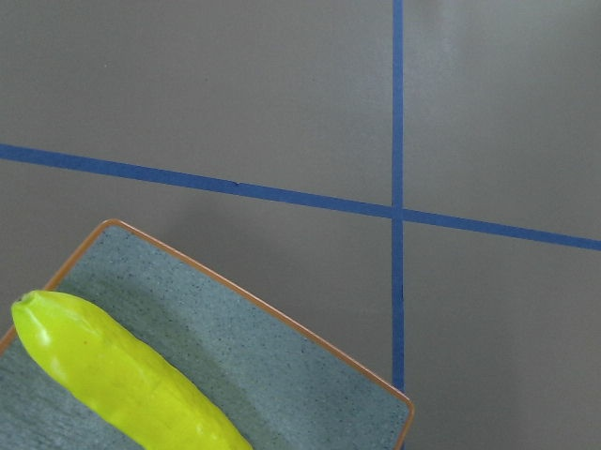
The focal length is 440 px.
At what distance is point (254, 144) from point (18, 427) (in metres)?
0.227

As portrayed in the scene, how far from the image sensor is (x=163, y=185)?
306 millimetres

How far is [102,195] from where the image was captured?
0.960 ft

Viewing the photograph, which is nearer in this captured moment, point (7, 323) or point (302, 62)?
point (7, 323)

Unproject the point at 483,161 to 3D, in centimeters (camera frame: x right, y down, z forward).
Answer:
(16.8, -6.0, 40.1)

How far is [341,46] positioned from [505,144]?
182mm

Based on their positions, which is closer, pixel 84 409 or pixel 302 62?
pixel 84 409

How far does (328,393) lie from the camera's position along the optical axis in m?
0.254

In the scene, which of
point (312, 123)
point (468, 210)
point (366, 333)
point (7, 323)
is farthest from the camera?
point (468, 210)

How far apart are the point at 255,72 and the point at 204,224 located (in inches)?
5.20

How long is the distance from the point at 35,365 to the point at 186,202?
13.7 cm

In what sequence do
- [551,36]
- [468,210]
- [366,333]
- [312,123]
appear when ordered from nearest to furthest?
[366,333] → [312,123] → [468,210] → [551,36]

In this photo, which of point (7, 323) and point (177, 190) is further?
point (177, 190)

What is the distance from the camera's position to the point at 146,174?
30.4cm

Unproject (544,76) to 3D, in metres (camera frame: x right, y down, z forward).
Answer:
(0.254, -0.157, 0.453)

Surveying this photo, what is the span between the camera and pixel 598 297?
410 millimetres

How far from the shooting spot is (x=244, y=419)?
0.241 metres

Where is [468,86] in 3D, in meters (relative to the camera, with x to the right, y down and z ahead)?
(0.160, -0.134, 0.416)

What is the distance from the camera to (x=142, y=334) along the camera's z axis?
0.235 m

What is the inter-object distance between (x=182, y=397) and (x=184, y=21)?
0.276 m

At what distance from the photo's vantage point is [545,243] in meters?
0.403

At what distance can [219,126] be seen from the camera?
0.329m

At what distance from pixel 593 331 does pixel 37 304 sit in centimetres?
44.2
